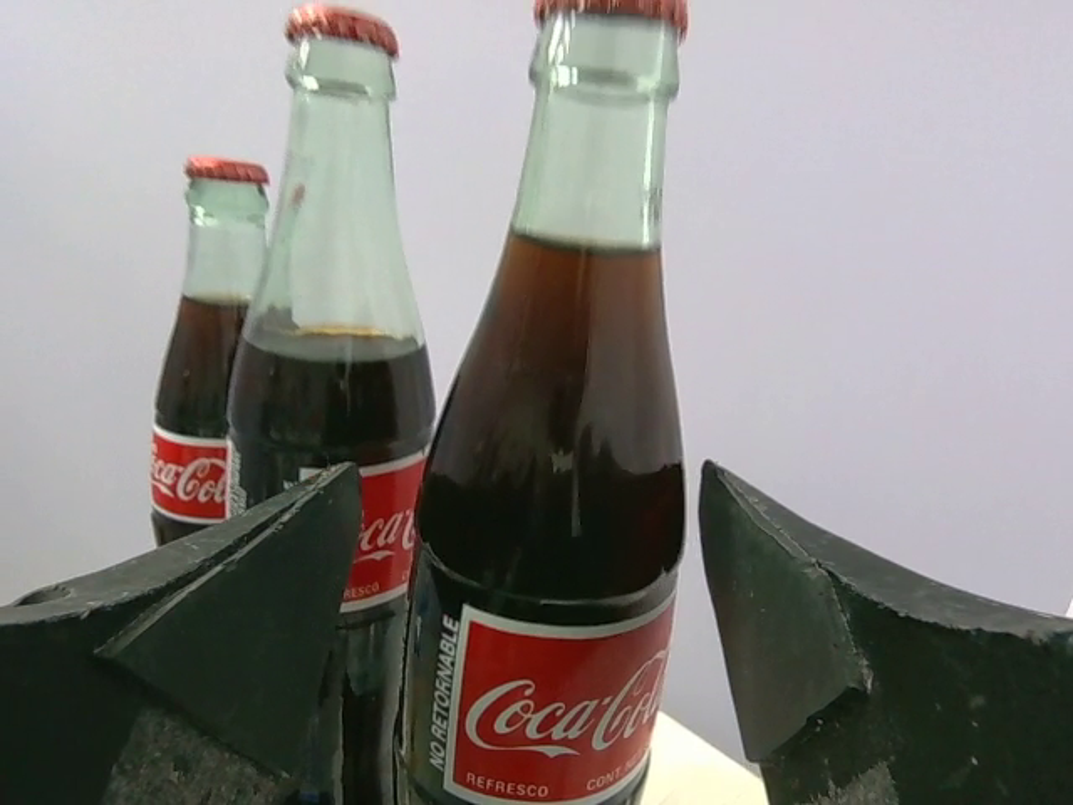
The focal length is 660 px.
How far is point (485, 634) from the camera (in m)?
0.13
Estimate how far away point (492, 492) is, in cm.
12.4
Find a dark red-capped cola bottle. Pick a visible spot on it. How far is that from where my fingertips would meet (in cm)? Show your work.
Where the fingertips would meet: at (525, 481), depth ~ 14.9 cm
Dark red-capped cola bottle: at (554, 503), depth ~ 12.2 cm
Forward = object depth - fingertip depth = 12.2 - 14.9 = -2.7 cm
Right of the fingertips ~ 0.6 cm
Down from the fingertips ~ 0.1 cm
Total distance = sqrt(forward**2 + right**2 + down**2) = sqrt((-2.7)**2 + 0.6**2 + 0.1**2) = 2.8 cm
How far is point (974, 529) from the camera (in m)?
0.46
